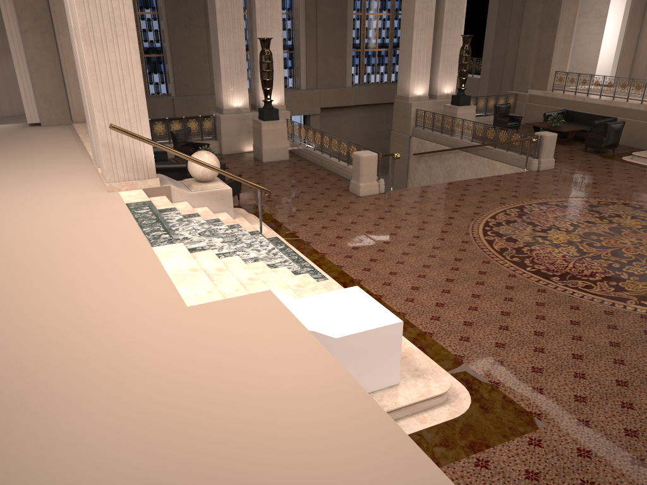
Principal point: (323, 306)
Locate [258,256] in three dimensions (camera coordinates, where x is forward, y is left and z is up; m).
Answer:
(7.18, 0.84, 0.65)

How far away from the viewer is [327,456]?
3144mm

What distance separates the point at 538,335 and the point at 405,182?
12125 mm

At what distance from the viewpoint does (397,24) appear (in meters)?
23.4

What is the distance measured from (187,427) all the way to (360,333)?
72.1 inches

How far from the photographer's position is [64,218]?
22.7 ft

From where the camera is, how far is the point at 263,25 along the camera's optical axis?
46.2 ft

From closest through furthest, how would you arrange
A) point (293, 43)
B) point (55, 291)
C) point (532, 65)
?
point (55, 291) → point (532, 65) → point (293, 43)

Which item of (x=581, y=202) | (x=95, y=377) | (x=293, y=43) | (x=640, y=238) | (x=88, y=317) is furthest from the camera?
(x=293, y=43)

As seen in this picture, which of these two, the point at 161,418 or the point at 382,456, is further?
the point at 161,418

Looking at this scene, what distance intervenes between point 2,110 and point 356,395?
19.8 m

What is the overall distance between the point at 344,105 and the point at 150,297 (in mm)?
19789

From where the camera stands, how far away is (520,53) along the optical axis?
61.0 ft

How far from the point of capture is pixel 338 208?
10513mm

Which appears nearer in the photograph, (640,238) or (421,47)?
(640,238)

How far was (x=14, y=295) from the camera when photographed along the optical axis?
4988 mm

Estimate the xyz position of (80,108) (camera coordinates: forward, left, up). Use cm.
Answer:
(1243, 542, 443)

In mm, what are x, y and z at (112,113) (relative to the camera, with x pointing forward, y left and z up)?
(7576, 2876, 2619)

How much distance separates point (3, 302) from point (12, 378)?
1.34m

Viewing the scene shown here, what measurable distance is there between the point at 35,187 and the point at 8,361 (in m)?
5.07

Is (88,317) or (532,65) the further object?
(532,65)

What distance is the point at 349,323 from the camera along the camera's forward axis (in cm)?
484

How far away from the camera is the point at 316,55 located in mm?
21817
